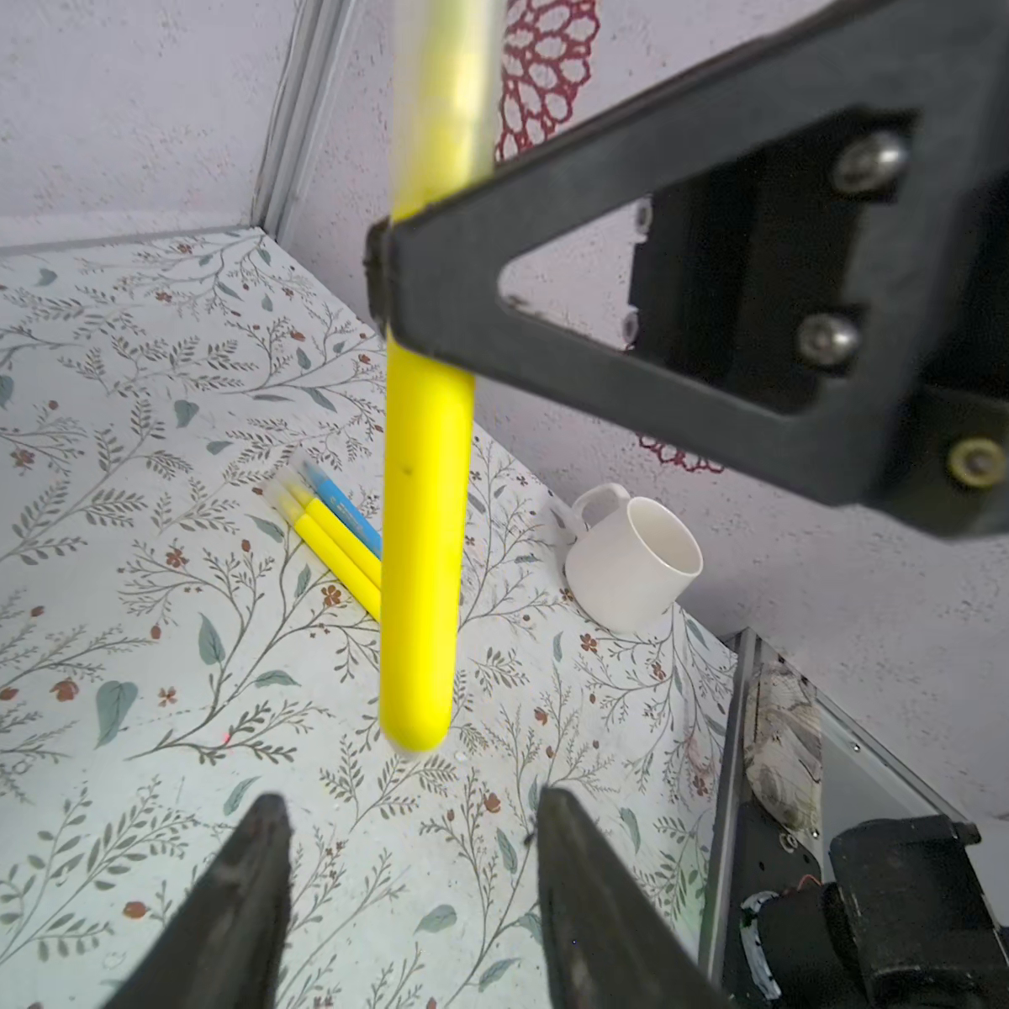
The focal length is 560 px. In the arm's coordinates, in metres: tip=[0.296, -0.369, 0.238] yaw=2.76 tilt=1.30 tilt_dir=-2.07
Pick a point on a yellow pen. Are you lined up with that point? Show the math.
Yellow pen: at (425, 524)
Going straight down, the gripper lands at: (201, 1005)
Gap right in the picture ≈ -0.020 m (as if seen from straight overhead; perspective puts the point's pixel right of the landing spot)
Gap up in the picture ≈ 0.019 m
Picture right, in the arm's axes = (cos(yaw), sin(yaw)) = (cos(2.76), sin(2.76)) = (-0.928, 0.372)
Picture up, in the arm's axes = (-sin(yaw), cos(yaw)) = (-0.372, -0.928)
Move = gap right × picture right + gap up × picture up = -0.020 × (-0.928, 0.372) + 0.019 × (-0.372, -0.928) = (0.011, -0.025) m
Target = tip + move = (0.296, -0.369) + (0.011, -0.025) = (0.307, -0.394) m
Distance to move = √(0.011² + (-0.025)²) = 0.027 m
Lined up (within 0.02 m)? 0.027 ≥ 0.02, so no
